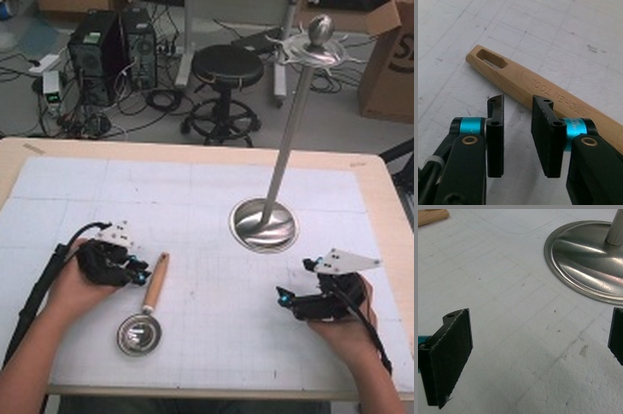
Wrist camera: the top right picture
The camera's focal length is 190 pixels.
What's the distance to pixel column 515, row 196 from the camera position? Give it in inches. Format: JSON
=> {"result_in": 4.0}
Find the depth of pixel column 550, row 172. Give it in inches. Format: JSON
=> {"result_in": 3.1}
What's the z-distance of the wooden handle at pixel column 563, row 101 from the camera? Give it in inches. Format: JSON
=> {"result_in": 4.0}
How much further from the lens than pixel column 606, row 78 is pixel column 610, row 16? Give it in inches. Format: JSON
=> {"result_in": 1.2}
